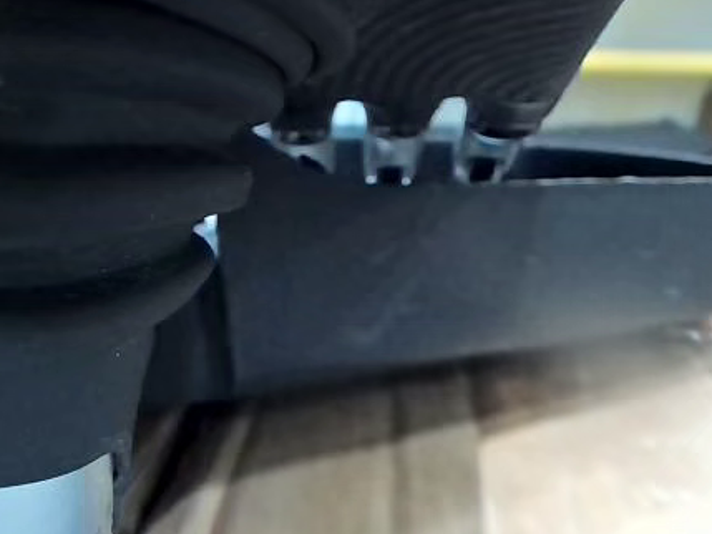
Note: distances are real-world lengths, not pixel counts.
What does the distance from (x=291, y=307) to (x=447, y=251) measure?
0.037 meters

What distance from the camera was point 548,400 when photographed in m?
0.161

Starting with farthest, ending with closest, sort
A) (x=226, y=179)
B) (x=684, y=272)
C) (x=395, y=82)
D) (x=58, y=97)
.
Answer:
1. (x=684, y=272)
2. (x=395, y=82)
3. (x=226, y=179)
4. (x=58, y=97)

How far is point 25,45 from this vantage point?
0.124 ft

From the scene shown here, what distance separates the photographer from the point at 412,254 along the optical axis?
0.109 meters

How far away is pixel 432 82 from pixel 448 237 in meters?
0.035

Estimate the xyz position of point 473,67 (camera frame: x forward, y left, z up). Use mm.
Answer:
(84, -19, 33)

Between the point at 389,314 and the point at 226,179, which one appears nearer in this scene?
the point at 226,179

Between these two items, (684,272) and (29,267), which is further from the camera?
(684,272)

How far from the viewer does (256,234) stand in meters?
0.094

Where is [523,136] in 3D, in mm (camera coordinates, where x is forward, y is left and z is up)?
(109, -35, 28)

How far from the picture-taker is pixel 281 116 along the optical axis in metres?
0.106

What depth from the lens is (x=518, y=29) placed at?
0.076 metres

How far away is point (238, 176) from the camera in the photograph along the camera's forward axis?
0.211ft

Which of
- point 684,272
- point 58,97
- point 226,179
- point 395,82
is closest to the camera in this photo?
point 58,97

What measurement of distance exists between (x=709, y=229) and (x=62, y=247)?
0.535ft

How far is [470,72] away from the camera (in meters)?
0.085

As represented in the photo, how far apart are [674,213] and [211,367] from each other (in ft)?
0.414

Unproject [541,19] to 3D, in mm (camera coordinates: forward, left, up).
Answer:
(74, -26, 35)

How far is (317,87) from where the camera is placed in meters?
0.093

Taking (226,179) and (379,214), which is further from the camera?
(379,214)

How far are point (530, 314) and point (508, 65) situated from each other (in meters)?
0.066

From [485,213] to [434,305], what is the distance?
0.93 inches
